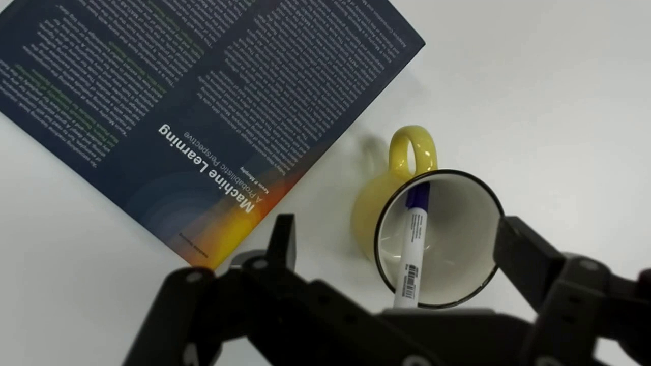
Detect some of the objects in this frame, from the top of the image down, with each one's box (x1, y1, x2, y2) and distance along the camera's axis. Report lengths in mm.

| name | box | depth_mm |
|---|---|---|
| dark blue book | [0, 0, 424, 268] | 254 |
| yellow mug | [351, 126, 504, 309] | 290 |
| white marker pen | [394, 182, 430, 308] | 245 |

